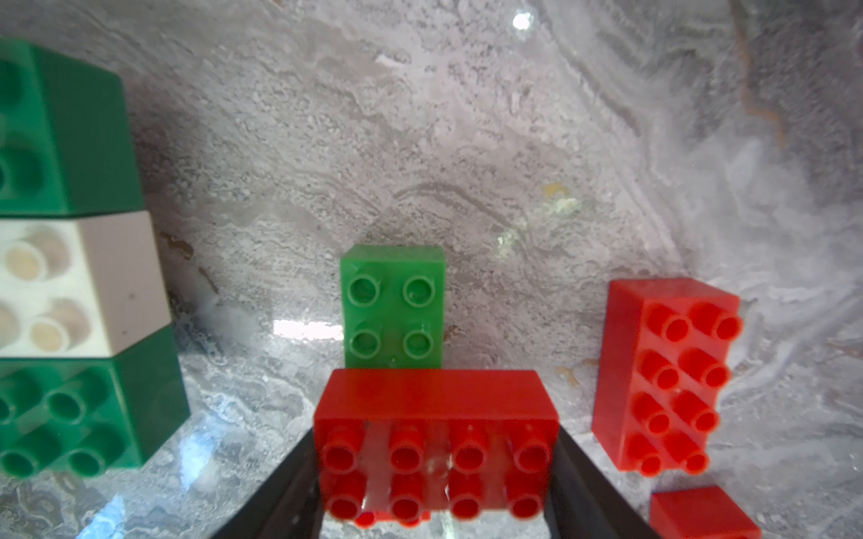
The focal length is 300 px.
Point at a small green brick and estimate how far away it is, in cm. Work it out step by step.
Position in the image: (393, 279)
Endpoints: (343, 306), (443, 306)
Size in the image = 443 - 343 = 100 px
True size ≈ 3.0 cm
Depth = focal length * true size / size in the image = 300 * 3.0 / 100 = 9.0 cm
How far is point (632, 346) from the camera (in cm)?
10.3
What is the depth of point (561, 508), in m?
0.077
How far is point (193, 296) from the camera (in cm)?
11.1
